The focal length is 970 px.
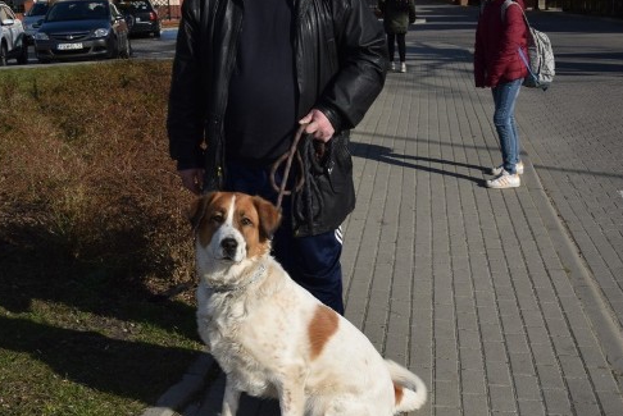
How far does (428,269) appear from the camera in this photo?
698cm

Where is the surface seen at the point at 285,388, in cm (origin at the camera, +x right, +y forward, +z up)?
(-11, 402, -74)

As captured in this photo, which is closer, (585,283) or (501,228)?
(585,283)

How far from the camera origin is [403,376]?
452 cm

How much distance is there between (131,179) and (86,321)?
1527 millimetres

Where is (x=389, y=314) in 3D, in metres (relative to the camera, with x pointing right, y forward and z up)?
(0.48, 6.01, -0.66)

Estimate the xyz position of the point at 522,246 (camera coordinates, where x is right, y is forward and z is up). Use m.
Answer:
(1.63, 7.52, -0.30)

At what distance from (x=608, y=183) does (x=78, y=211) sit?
5.44 metres

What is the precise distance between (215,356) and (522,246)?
154 inches

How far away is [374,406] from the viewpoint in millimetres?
4103

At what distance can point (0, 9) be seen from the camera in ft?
83.4

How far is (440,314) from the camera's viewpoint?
603cm

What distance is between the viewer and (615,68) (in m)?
19.9

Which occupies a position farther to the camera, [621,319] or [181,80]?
[621,319]

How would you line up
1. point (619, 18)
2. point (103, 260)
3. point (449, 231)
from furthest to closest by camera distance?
point (619, 18)
point (449, 231)
point (103, 260)

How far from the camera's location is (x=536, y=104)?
15.4 meters

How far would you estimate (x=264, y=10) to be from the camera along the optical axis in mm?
4215

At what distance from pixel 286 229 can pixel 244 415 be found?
903mm

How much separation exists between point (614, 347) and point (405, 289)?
1.53 m

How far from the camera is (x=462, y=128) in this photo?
1306 cm

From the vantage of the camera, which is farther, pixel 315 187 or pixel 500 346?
pixel 500 346

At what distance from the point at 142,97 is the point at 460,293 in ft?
21.4

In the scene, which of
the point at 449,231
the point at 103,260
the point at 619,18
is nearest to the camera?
the point at 103,260
